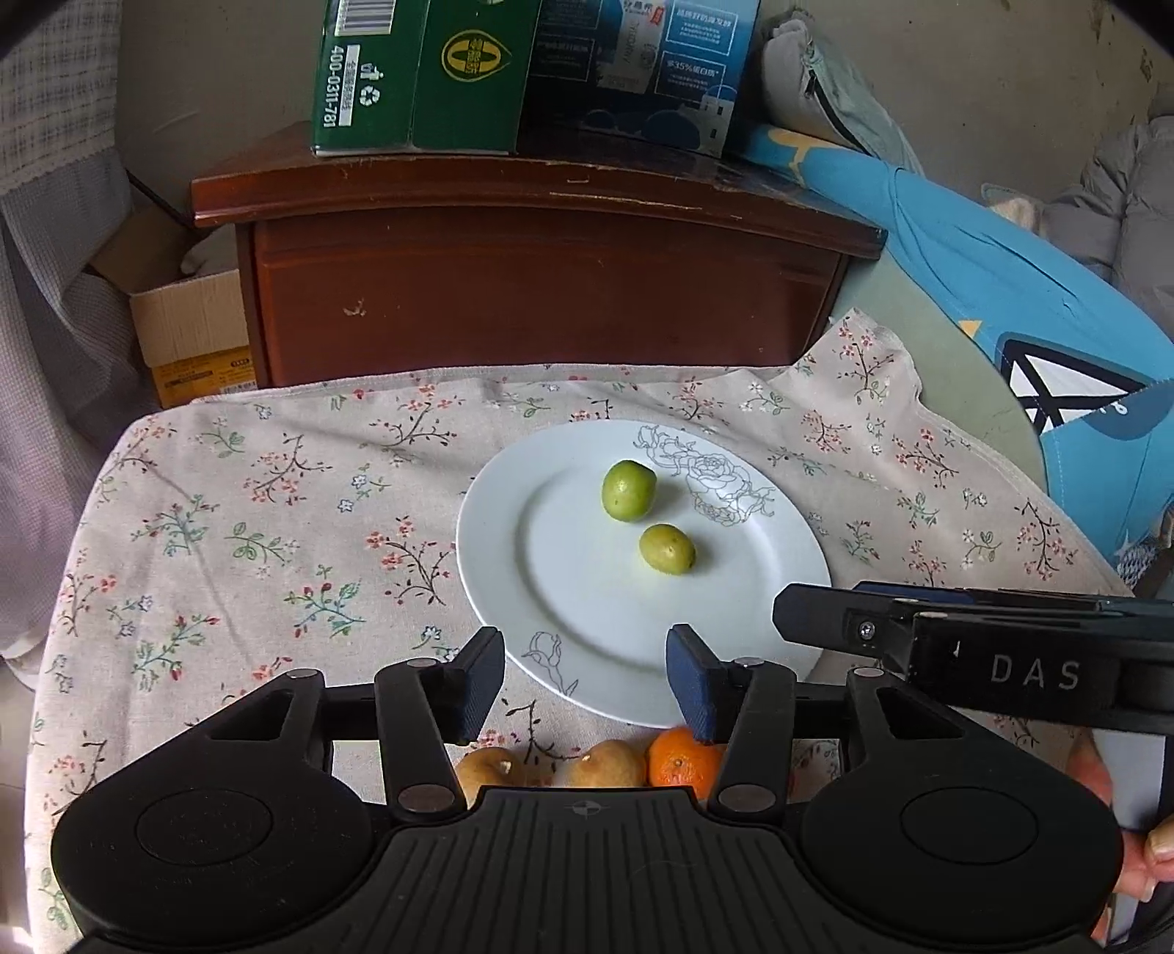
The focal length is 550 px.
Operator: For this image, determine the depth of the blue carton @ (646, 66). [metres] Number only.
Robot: 0.408
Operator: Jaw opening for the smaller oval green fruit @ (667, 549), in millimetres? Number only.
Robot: 31
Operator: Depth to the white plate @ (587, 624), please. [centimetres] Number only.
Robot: 25.4
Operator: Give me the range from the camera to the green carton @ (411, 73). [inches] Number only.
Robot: 8.0
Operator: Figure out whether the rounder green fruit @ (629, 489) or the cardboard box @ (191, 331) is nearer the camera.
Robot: rounder green fruit
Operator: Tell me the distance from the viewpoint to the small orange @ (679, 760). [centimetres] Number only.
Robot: 19.1
